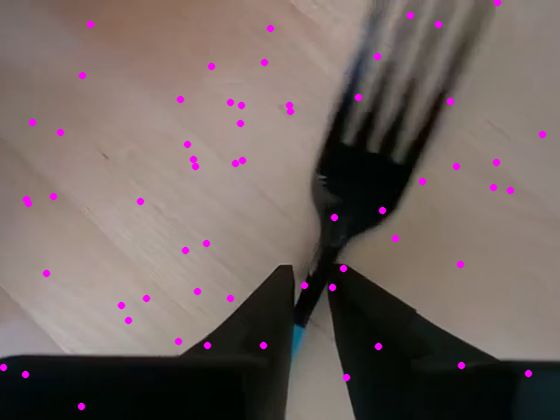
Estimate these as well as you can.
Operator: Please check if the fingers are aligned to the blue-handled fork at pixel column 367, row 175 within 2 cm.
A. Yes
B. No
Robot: B
